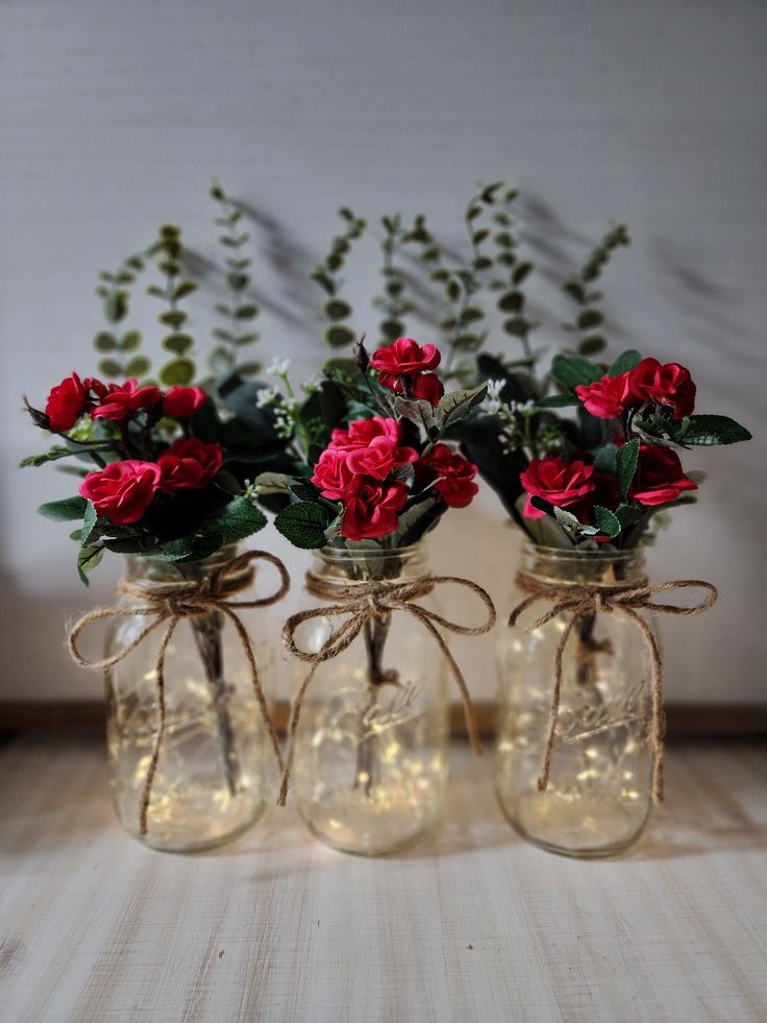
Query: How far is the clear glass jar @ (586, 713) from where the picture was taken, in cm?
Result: The camera is 60.6 centimeters from the clear glass jar @ (586, 713).
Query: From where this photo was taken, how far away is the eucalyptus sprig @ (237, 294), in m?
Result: Approximately 0.658 meters.
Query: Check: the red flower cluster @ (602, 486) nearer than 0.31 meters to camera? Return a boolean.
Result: False
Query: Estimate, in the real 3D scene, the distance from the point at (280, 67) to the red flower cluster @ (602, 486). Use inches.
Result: About 12.9 inches apart.
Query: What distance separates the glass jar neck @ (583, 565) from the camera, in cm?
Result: Around 57.3 centimeters.
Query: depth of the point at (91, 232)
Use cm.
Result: 65.4 centimeters.
